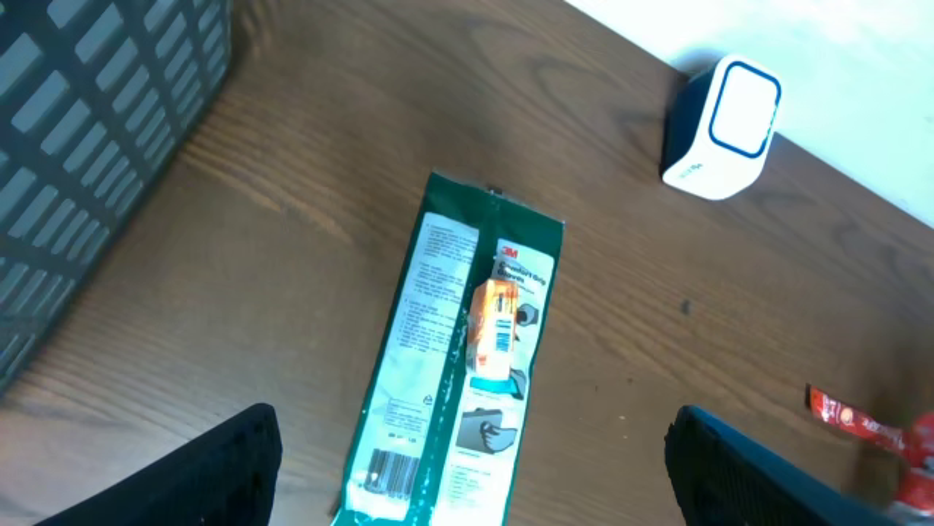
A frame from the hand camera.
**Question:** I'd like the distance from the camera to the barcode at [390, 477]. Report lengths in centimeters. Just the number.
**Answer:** 35

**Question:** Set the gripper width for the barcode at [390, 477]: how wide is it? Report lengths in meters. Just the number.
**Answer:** 0.03

